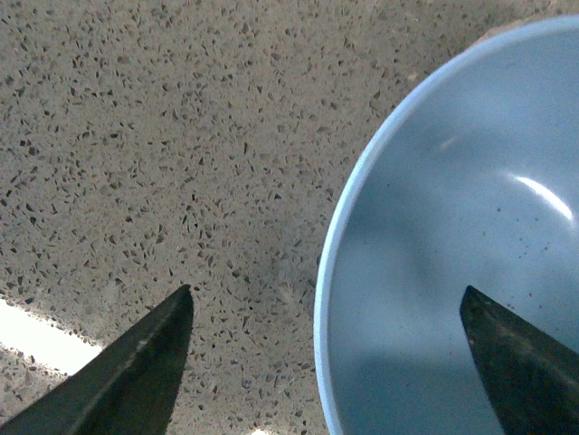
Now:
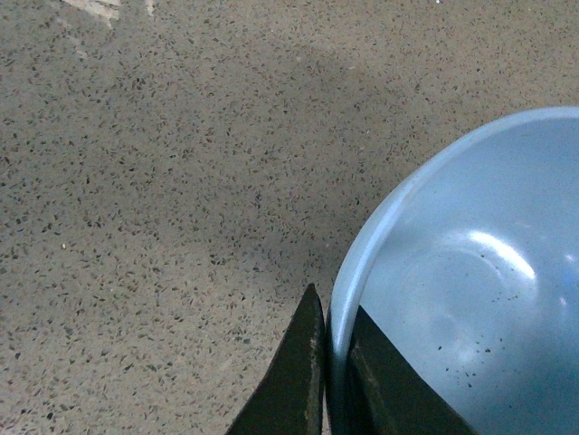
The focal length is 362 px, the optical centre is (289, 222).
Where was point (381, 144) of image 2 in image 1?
out of view
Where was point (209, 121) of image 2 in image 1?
out of view
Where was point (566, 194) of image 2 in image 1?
out of view
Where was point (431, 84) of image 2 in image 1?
out of view
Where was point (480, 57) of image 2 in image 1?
out of view
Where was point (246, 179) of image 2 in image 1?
out of view
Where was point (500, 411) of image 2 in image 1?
out of view
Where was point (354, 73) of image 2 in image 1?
out of view
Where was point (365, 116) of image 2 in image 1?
out of view
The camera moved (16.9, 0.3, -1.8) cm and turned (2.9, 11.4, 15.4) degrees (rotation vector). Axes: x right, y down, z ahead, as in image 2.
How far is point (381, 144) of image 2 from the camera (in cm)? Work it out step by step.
Same point in image 1: out of view, so can't triangulate
Depth ≈ 21.4 cm
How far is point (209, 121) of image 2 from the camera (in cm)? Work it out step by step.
Same point in image 1: out of view, so can't triangulate
Depth ≈ 19.0 cm
